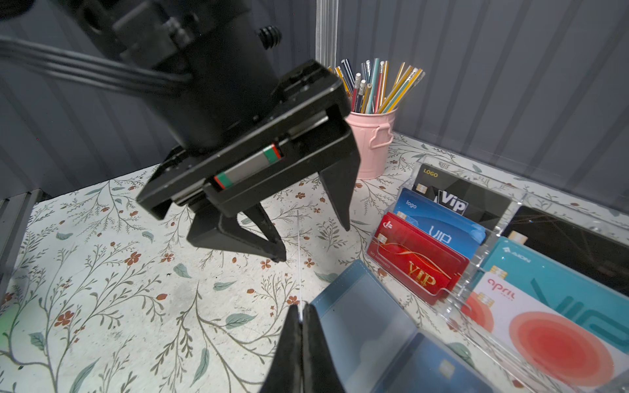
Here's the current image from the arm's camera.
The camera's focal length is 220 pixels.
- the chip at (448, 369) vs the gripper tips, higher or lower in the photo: lower
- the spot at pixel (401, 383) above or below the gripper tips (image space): below
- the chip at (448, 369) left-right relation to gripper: right
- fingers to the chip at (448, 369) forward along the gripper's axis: 1.2 inches
